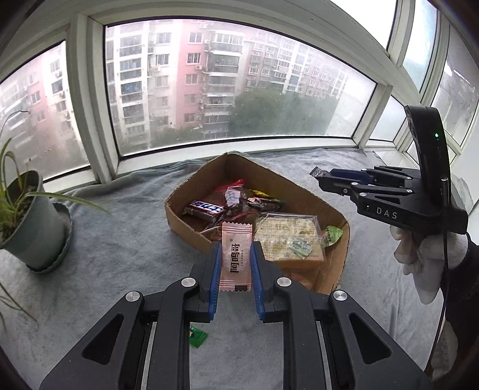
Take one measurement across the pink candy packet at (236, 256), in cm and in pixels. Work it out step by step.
Actual span ≈ 4.7 cm
Edge pixels: (235, 290), (238, 223)
Span in the image = √((238 − 235)² + (290 − 223)²) = 67 px
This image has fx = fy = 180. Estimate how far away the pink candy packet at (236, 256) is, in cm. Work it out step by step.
Distance = focal length × actual span / span in the image = 180 × 4.7 / 67 = 12.6 cm
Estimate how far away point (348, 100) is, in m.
0.481
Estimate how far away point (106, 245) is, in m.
0.235
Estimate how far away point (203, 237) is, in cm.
21.1
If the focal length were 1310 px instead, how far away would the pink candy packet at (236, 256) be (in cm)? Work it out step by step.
Distance = focal length × actual span / span in the image = 1310 × 4.7 / 67 = 91.9 cm
